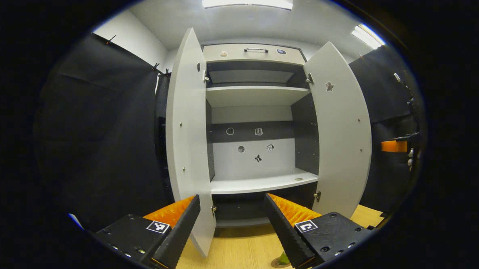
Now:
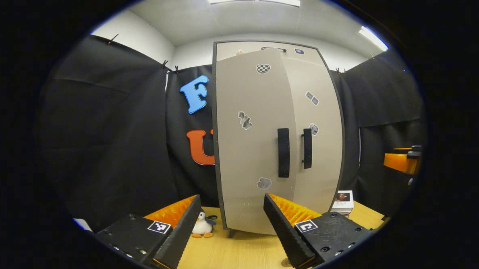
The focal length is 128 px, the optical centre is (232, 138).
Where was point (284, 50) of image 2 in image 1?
[266, 50]
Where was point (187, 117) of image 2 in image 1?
hidden
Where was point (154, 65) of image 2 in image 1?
[147, 66]
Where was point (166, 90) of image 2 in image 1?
[156, 92]
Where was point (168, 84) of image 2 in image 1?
[158, 86]
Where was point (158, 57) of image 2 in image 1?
[150, 60]
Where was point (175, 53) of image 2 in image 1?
[166, 57]
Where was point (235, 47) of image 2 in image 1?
[220, 49]
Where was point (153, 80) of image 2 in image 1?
[145, 81]
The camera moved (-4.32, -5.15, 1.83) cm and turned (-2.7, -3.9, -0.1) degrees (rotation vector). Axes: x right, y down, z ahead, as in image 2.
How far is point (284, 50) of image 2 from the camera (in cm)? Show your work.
In image 1: (266, 50)
Lens distortion: too large to triangulate
Depth ~ 39.6 cm
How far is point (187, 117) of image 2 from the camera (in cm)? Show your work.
In image 1: hidden, so can't triangulate
Depth ~ 103.2 cm
